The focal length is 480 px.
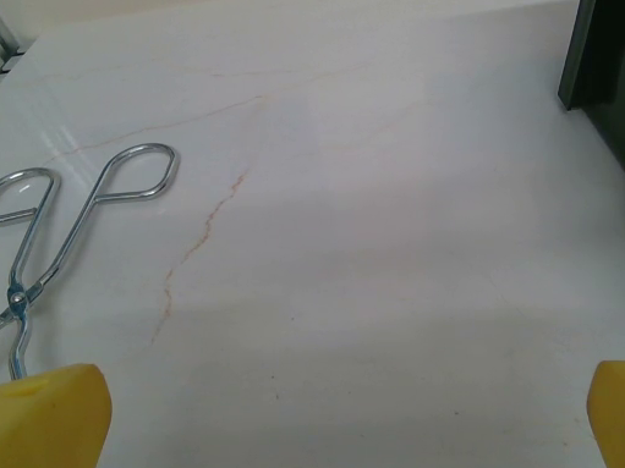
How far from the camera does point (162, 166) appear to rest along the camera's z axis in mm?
264

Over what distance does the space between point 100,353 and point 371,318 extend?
0.352ft

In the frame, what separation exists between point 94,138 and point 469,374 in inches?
9.88

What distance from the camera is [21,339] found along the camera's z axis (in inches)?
7.96

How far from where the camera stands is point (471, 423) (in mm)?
151

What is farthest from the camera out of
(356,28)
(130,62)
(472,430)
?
(130,62)

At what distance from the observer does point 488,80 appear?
0.260 metres

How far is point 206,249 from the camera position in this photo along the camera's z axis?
21.9 cm

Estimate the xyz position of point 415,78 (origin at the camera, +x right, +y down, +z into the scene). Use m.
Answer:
(0.060, -0.091, 0.274)

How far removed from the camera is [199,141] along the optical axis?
0.895 feet

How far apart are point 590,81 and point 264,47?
0.209 metres

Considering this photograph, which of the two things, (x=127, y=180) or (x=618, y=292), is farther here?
(x=127, y=180)

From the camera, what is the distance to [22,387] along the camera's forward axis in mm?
86

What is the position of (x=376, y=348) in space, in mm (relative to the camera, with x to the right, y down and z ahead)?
(23, 41, 173)

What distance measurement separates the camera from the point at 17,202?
0.269 meters

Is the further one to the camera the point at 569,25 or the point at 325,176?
the point at 569,25

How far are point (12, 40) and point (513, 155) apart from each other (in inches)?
17.88

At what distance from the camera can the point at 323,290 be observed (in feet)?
0.634

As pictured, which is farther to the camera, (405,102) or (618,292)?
(405,102)

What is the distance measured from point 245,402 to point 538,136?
0.178 metres

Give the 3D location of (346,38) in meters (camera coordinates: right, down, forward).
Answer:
(0.023, -0.132, 0.317)

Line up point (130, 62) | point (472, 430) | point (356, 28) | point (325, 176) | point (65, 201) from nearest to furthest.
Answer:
point (472, 430), point (325, 176), point (65, 201), point (356, 28), point (130, 62)

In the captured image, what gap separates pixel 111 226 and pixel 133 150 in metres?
0.056
